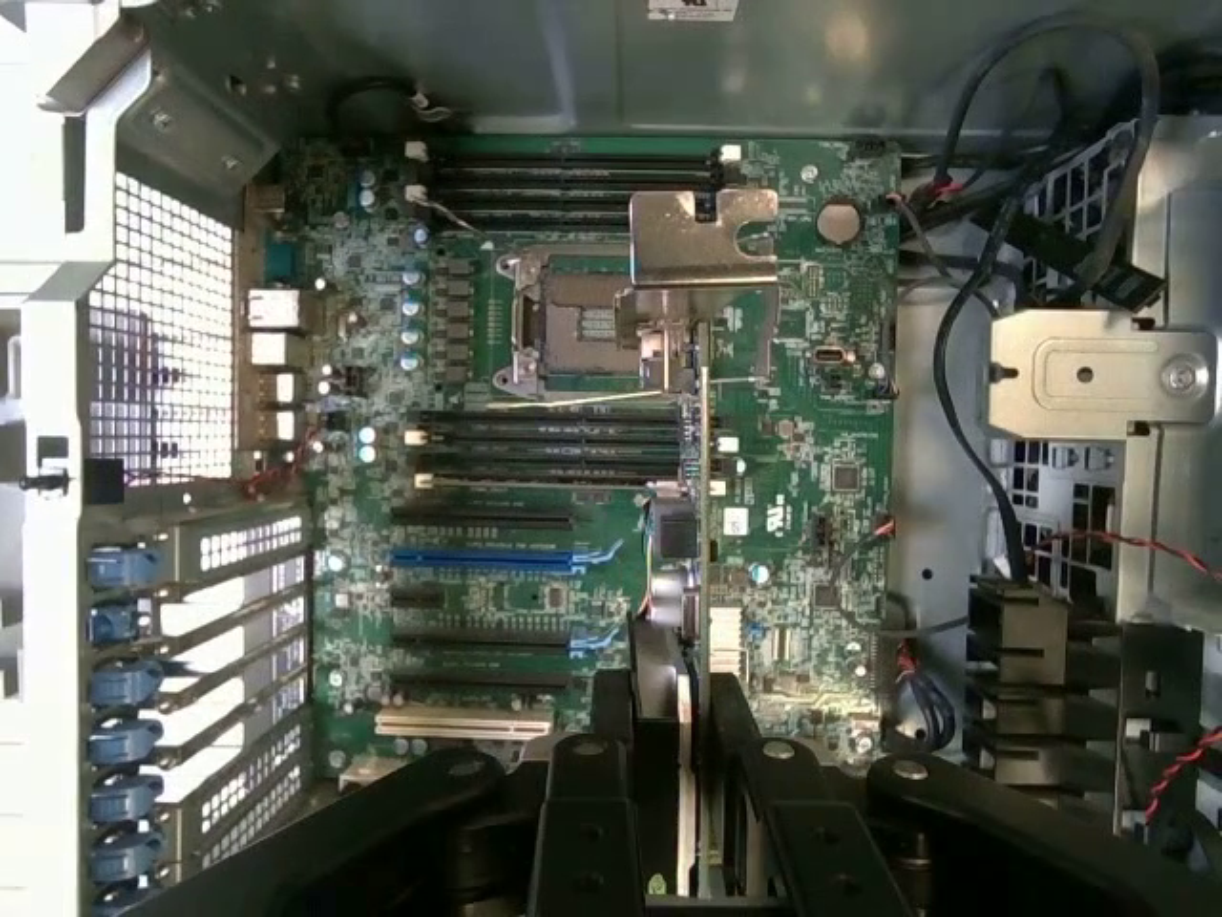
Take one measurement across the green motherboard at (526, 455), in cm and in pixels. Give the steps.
Real size ≈ 28.0 cm
Edge pixels: (317, 455), (890, 455)
Apparent size = 890 − 317 = 573 px
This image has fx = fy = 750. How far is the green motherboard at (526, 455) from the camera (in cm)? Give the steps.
Depth = focal length × real size ÷ apparent size = 750 × 28.0 ÷ 573 = 36.6 cm
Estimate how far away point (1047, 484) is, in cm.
33.0
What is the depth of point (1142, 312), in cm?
27.8
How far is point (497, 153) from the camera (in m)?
0.361
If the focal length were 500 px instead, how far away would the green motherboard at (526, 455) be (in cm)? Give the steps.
Depth = focal length × real size ÷ apparent size = 500 × 28.0 ÷ 573 = 24.4 cm
